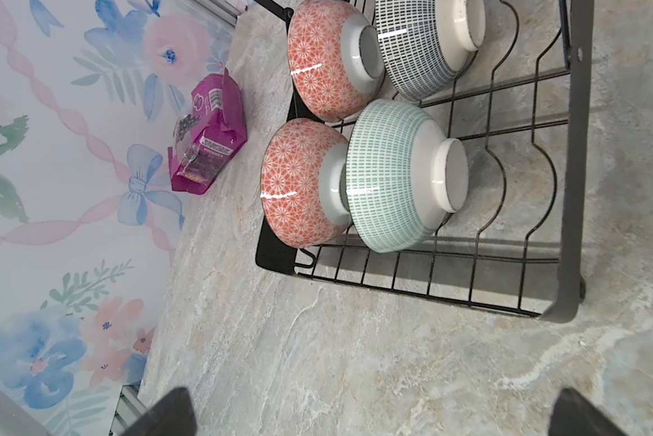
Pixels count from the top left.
What's the depth of the purple snack packet in this frame? 59.2 centimetres
Tell me how long the purple snack packet is, end to end. 19.6 centimetres
the depth at the bowl located at 406,168? 25.7 centimetres
